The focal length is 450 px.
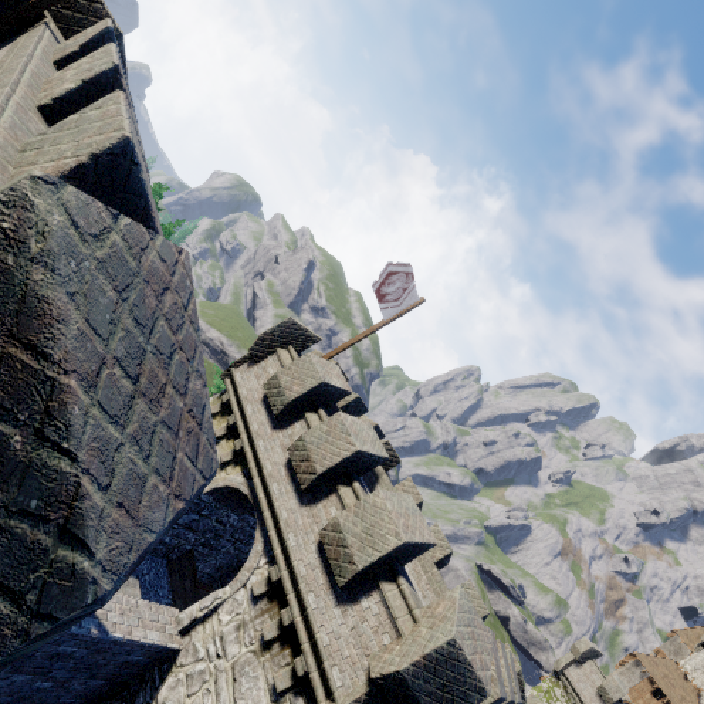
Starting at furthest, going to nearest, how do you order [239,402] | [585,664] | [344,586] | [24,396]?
[585,664], [239,402], [344,586], [24,396]

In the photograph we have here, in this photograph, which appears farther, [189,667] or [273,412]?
[273,412]

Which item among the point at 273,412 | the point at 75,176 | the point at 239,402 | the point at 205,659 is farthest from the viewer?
the point at 239,402

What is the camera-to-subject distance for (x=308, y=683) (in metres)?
9.87

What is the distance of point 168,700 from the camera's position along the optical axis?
420 inches

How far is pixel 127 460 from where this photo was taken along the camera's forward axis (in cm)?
163

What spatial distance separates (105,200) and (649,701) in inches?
2520

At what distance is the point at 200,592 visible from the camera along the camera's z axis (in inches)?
627

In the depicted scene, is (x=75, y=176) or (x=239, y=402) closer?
(x=75, y=176)

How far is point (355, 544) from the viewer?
1021cm

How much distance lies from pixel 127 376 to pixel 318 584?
10.2 meters

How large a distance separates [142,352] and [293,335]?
1358cm

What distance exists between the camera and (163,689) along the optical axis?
1084 cm

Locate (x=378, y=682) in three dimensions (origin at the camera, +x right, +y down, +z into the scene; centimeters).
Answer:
(50, 615, 875)

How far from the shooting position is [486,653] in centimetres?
924

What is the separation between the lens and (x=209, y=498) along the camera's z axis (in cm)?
1385

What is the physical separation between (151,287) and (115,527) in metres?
1.01

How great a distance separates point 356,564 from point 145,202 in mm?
8858

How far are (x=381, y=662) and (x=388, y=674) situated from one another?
1.19 ft

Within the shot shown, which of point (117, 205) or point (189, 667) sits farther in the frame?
point (189, 667)

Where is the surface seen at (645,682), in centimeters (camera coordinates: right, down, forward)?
(2973, 3335, 4710)

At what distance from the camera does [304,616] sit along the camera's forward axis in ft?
33.7

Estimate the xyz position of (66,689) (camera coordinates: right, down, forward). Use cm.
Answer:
(-608, 715, 1005)
